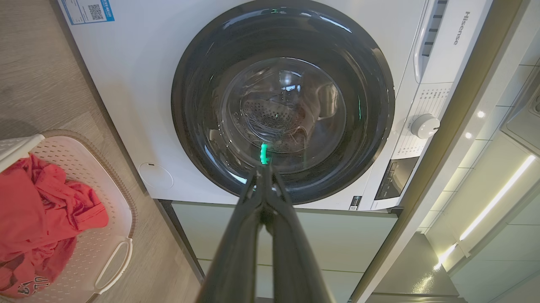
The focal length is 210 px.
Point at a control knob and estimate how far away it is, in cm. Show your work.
Position in the image: (425, 125)
Edge pixels: (418, 137), (432, 115)
Apparent size = sqrt((432 - 418)^2 + (137 - 115)^2) = 26 px
Physical size ≈ 5.1 cm
Depth = focal length * physical size / apparent size = 210 * 5.1 / 26 = 41.2 cm
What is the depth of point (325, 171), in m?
0.522
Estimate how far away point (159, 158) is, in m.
0.588
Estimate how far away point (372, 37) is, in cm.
33.4
